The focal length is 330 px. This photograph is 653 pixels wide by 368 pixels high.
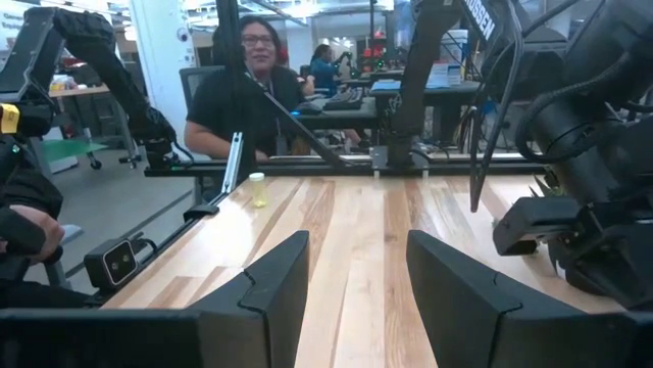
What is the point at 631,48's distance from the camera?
0.693 feet

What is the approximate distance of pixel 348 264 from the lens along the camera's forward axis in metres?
0.441

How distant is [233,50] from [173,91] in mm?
3492

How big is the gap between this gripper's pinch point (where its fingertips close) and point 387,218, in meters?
0.465

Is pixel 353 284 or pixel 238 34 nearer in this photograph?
pixel 353 284

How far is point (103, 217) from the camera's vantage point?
9.092ft

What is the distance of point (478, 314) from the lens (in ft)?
0.215

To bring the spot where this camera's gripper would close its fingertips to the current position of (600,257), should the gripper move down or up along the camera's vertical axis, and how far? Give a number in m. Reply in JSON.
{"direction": "down", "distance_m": 0.029}

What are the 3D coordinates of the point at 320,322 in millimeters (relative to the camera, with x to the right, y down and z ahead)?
(-7, 141, 343)

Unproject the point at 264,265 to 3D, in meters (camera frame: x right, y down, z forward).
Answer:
(-0.015, 0.018, 0.078)

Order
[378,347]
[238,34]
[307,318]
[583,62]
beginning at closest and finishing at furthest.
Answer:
[583,62], [378,347], [307,318], [238,34]

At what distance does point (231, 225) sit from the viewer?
22.43 inches

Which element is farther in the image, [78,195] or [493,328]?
[78,195]

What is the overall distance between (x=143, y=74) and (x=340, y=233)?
3.895m

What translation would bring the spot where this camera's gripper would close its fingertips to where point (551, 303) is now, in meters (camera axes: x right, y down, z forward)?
(0.031, 0.003, -0.048)

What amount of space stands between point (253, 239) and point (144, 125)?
0.490m

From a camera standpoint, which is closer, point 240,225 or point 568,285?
point 568,285

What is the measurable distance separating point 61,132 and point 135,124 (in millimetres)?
3652

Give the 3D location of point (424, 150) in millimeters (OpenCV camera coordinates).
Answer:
(240, -88, 816)

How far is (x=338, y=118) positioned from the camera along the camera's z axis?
49.83 inches

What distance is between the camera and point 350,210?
23.79 inches

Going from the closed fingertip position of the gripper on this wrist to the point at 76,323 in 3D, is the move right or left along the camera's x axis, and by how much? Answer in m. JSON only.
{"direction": "left", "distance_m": 0.037}

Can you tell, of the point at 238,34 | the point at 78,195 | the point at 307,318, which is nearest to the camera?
the point at 307,318

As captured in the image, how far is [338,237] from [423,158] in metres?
0.367

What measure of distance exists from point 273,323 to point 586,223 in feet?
0.778

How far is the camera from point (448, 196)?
2.085ft

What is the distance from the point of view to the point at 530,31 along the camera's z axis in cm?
30.9
